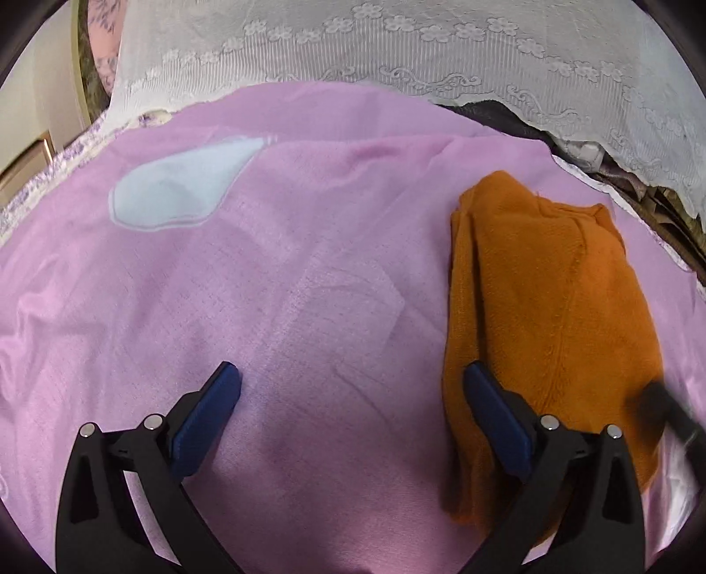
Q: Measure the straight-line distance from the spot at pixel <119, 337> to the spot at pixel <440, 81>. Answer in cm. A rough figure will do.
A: 54
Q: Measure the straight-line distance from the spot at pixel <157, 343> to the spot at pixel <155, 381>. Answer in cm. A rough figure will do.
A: 2
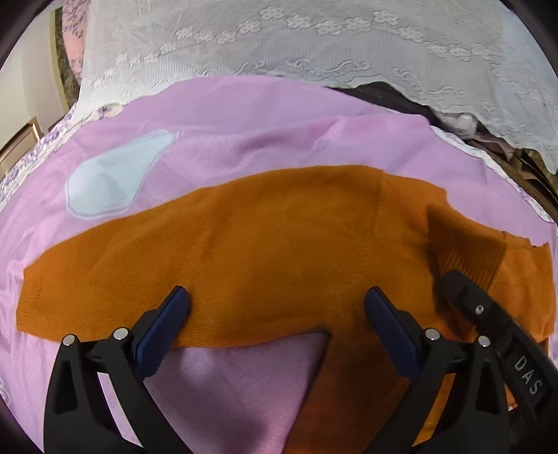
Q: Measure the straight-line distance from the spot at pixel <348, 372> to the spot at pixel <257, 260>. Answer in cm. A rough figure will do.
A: 8
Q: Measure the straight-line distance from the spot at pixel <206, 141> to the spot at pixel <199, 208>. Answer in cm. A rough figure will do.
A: 9
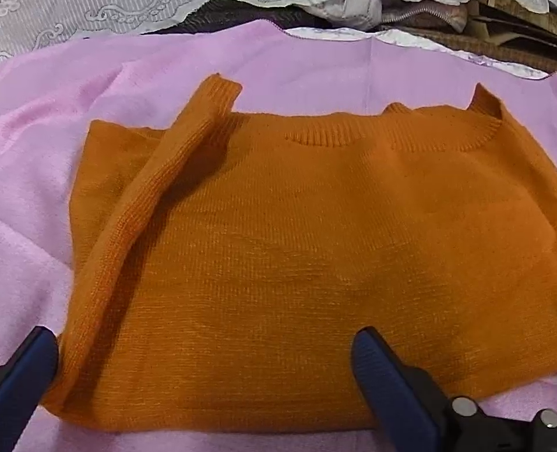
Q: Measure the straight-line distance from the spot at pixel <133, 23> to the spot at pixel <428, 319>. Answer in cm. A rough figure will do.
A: 56
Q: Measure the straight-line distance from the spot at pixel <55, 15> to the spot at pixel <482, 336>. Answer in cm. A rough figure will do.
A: 65
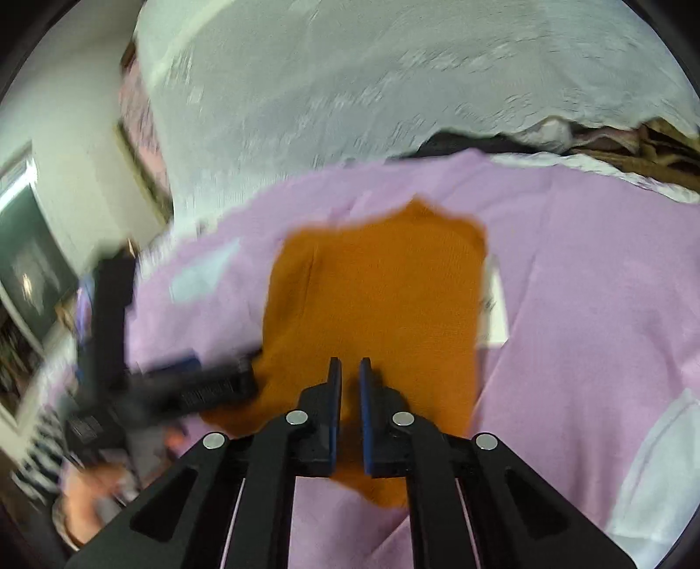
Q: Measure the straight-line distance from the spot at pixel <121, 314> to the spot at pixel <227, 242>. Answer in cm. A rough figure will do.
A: 38
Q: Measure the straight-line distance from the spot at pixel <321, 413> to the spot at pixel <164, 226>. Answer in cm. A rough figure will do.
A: 171
